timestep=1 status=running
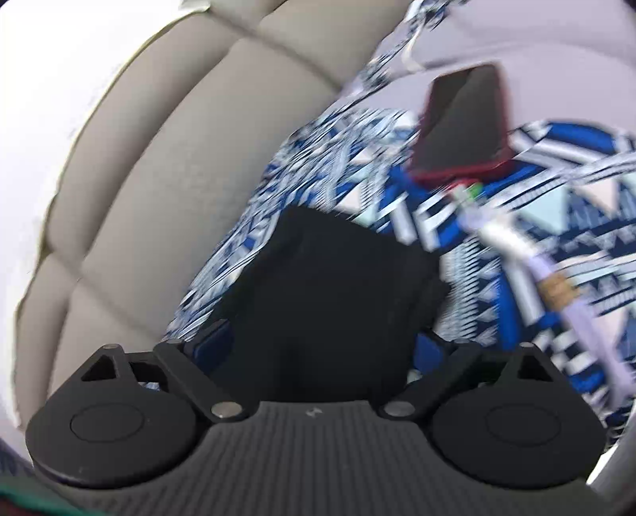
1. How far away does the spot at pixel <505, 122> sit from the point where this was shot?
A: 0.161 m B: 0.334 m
A: 0.161 m
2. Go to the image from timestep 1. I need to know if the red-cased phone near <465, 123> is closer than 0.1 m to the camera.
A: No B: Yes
A: No
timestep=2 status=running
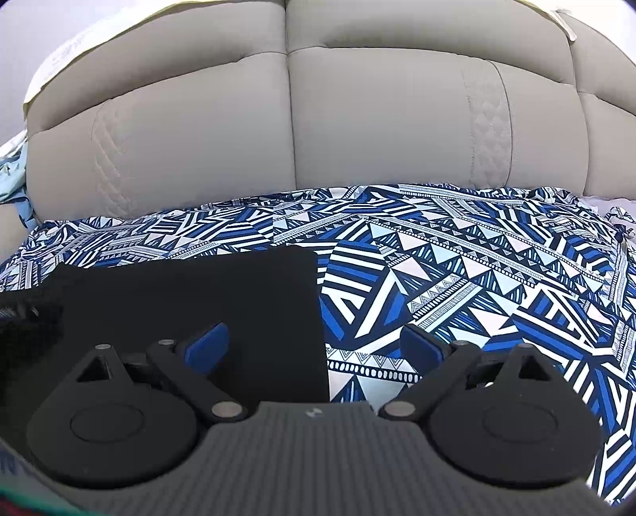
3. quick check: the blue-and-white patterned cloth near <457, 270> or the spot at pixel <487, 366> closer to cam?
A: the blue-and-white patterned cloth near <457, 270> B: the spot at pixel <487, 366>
B: the spot at pixel <487, 366>
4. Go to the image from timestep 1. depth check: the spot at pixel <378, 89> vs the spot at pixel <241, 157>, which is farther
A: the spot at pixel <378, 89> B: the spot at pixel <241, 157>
B: the spot at pixel <241, 157>
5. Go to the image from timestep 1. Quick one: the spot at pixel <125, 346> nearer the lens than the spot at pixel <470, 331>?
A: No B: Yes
A: No
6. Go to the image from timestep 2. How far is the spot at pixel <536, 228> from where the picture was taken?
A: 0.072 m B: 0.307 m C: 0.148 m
B: 0.307 m
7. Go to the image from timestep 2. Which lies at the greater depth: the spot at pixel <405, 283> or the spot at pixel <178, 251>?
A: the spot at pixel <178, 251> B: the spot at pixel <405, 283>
A: the spot at pixel <178, 251>
